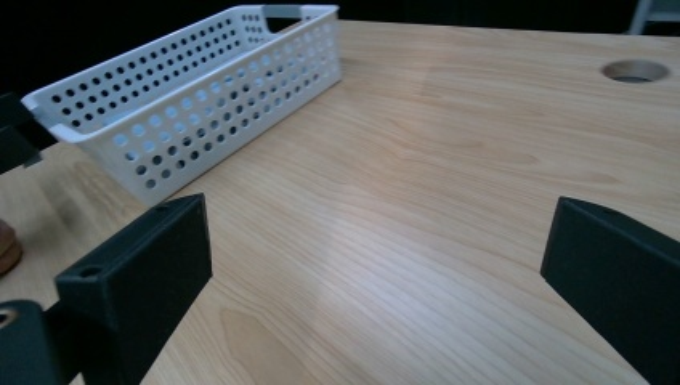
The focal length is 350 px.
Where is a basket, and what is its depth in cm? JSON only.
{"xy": [199, 89], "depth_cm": 30.1}
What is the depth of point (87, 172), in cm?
38.9
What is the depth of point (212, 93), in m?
0.309
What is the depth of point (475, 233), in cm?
22.1
